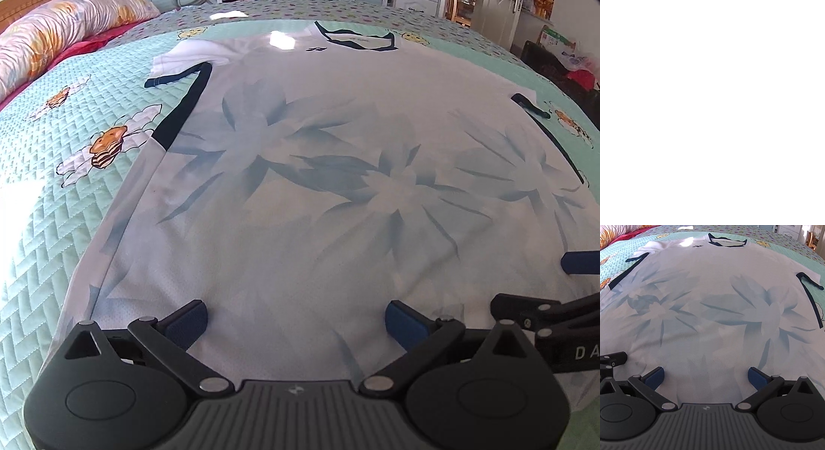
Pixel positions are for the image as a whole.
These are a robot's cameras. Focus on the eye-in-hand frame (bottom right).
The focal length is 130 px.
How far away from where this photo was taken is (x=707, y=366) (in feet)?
0.49

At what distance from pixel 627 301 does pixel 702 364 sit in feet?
0.66

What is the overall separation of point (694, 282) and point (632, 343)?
0.16m

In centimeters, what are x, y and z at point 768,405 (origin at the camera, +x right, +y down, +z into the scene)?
(2.9, 3.4, 5.4)

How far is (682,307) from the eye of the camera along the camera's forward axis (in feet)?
0.66

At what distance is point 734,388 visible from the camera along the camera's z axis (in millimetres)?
134

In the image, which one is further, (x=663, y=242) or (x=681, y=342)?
(x=663, y=242)

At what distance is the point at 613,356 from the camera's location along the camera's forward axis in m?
0.13

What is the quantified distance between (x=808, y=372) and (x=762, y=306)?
0.13 meters

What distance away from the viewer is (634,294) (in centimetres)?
22.4

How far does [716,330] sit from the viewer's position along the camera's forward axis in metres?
0.18

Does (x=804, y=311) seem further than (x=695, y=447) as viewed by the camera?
Yes

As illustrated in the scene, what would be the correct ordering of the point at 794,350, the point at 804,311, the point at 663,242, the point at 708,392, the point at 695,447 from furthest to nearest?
the point at 663,242, the point at 804,311, the point at 794,350, the point at 708,392, the point at 695,447

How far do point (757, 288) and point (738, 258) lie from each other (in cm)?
15.5

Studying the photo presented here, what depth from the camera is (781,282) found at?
0.847ft

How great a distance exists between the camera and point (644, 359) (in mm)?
150

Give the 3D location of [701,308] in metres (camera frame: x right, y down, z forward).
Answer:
(-0.017, -0.047, 0.200)
